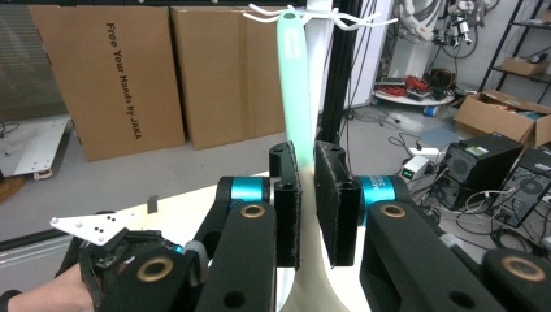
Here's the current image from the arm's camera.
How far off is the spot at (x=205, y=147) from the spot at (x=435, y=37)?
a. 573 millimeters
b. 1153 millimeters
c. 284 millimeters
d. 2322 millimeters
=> d
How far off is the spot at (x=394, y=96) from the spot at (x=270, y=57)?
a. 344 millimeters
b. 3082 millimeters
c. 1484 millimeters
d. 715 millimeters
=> c
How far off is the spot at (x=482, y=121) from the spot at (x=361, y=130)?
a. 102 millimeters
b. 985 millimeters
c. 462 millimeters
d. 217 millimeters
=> b
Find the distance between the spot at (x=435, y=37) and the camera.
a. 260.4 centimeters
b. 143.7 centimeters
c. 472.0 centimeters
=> a
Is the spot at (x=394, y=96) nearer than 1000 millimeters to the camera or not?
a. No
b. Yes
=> a
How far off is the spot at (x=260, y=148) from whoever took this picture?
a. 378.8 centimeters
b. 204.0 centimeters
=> b
